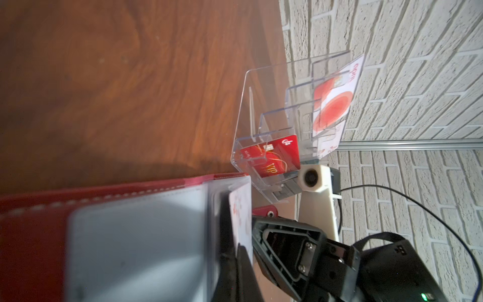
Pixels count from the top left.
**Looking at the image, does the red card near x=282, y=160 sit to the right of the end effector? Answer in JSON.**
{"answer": true}

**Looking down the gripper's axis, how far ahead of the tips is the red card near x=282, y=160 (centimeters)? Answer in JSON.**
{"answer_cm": 10.5}

